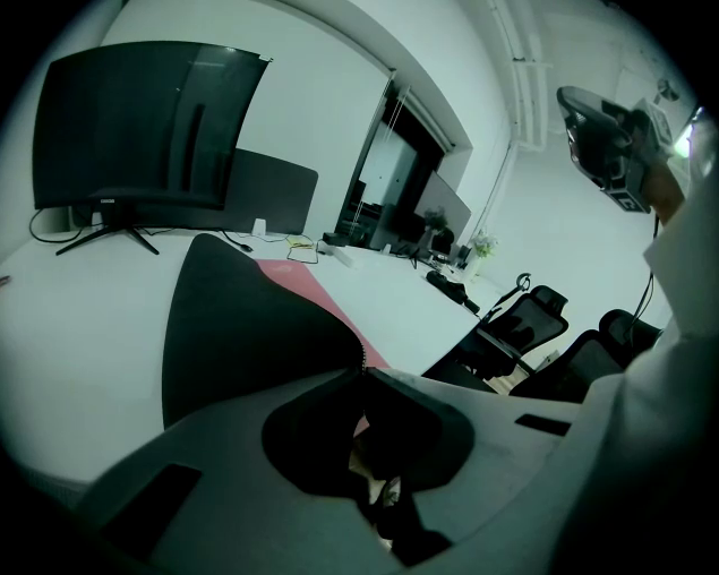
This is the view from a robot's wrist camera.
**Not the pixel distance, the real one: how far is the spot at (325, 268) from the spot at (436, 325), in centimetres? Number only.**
35.9

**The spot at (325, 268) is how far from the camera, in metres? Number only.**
0.505

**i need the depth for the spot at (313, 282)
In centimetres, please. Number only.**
40.5

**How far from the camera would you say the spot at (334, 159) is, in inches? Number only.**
29.6

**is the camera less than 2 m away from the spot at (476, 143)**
Yes

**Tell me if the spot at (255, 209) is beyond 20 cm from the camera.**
Yes

